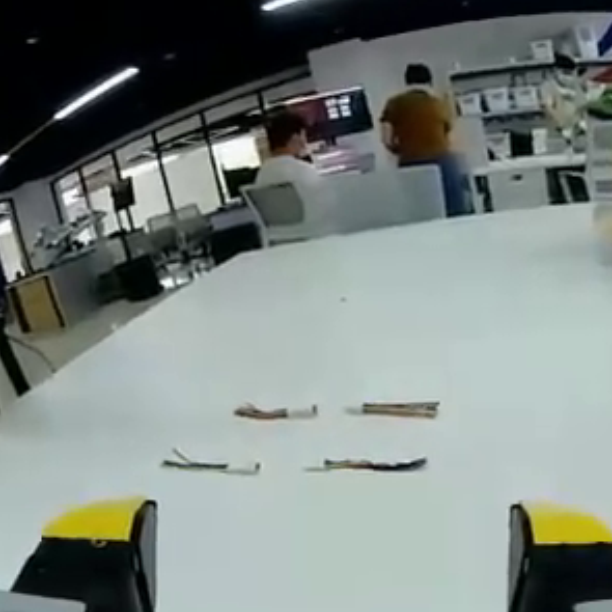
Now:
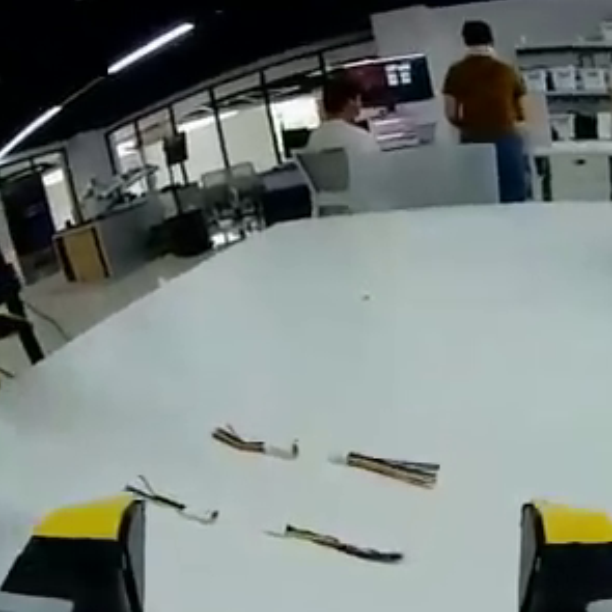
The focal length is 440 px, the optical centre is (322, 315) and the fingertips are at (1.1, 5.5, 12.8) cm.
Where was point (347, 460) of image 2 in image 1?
[362, 409]
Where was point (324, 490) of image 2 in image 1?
[348, 433]
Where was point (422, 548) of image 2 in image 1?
[439, 457]
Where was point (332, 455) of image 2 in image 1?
[348, 408]
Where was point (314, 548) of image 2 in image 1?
[349, 473]
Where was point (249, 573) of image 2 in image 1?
[292, 504]
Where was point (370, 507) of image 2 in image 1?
[390, 438]
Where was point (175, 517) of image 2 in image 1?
[217, 476]
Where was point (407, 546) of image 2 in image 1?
[427, 456]
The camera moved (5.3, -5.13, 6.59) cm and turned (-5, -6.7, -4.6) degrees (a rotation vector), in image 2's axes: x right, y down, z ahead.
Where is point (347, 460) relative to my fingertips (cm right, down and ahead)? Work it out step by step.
Match in image 1: (362, 409)
Lens distortion: small
With the camera's turn undone = (362, 409) rotated by (5, 6.7, 4.6) degrees = (407, 376)
Shift in y = 376 - 460 = -84 px
Pixels from centre = 376 - 315 = 61 px
Depth = (focal length · move down - pixels from centre · move ahead) / shift = (440 · (-5.13) - 61 · 6.59) / (-84) = (-2257.2 - 401.99) / (-84) = -2659.19 / (-84) = 31.7 cm
Right of the camera ≈ 1.9 cm
Down from the camera ≈ 10.8 cm
From the fingertips = (right, down, depth) - fingertips = (1.9, 10.8, 31.7) - (1.1, 5.5, 12.8) = (0.8, 5.3, 18.9) cm
Between the fingers? no
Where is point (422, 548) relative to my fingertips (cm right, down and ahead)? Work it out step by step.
Match in image 1: (439, 457)
Lens distortion: too large to triangulate
Estimated depth ≈ 22.2 cm
Right of the camera ≈ 5.7 cm
Down from the camera ≈ 13.4 cm
From the fingertips = (right, down, depth) - fingertips = (5.7, 13.4, 22.2) - (1.1, 5.5, 12.8) = (4.6, 7.9, 9.4) cm
Between the fingers? no
